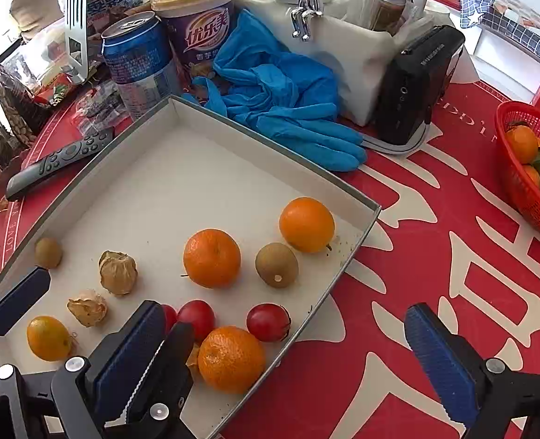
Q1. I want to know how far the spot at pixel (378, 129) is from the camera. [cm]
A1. 23.6 centimetres

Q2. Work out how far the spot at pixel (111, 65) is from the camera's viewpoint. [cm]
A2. 20.3 centimetres

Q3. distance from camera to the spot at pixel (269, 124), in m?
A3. 0.220 metres

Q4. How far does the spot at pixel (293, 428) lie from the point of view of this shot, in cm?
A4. 13.9 centimetres

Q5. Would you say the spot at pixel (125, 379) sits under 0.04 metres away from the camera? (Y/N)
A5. N

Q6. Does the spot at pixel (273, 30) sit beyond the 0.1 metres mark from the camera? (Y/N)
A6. Y

